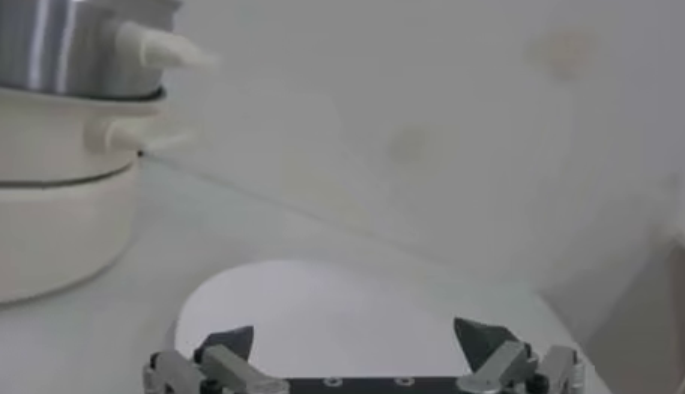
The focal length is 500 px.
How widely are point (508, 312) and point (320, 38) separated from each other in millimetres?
424

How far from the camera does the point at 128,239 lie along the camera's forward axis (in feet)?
1.406

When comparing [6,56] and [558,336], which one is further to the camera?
[558,336]

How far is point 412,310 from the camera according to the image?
0.495 m

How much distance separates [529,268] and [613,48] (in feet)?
1.003

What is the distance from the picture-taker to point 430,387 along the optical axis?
15.7 cm

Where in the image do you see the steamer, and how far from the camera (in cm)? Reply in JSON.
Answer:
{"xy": [0, 21], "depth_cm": 25.6}

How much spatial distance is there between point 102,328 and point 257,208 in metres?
0.342

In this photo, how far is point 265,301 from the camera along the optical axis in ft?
1.364

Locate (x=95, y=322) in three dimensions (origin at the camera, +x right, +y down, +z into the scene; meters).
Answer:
(-0.173, 0.088, 0.342)

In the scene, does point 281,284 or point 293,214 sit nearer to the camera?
point 281,284

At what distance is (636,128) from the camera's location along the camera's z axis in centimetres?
64.9

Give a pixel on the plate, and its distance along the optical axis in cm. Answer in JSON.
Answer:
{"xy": [331, 301], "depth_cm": 46.1}

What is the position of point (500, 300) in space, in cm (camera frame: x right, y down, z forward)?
(20.8, 13.5, 65.1)

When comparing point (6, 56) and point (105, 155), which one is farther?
point (105, 155)

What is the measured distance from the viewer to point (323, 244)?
24.66 inches

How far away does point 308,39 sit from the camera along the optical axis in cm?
65.9

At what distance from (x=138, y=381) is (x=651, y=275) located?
68.2cm

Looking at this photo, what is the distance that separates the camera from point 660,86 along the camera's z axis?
633mm
